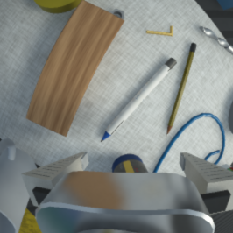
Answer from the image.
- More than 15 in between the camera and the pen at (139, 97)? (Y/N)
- N
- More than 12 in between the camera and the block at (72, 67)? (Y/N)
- N
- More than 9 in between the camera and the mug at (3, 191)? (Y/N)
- N
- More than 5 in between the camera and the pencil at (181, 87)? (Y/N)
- Y
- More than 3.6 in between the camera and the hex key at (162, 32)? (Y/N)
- Y
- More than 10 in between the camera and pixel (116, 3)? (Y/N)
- N
